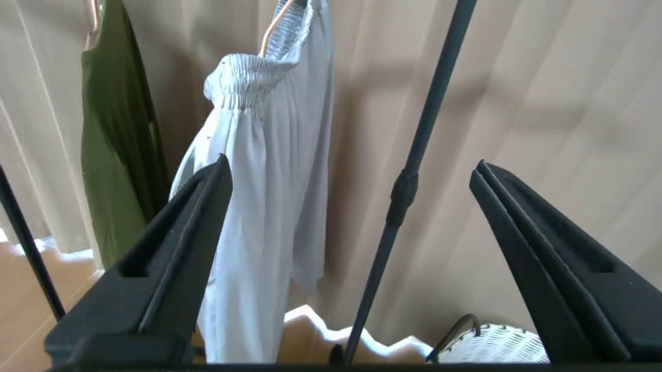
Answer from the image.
In the real scene, pixel (x=356, y=213) and pixel (x=347, y=320) are separated by 0.47 m, point to point.
With pixel (x=194, y=80) set to zero depth, pixel (x=347, y=320) sits at 0.46 m.
In this image, the depth of pixel (x=391, y=51) is roughly 0.58 m.
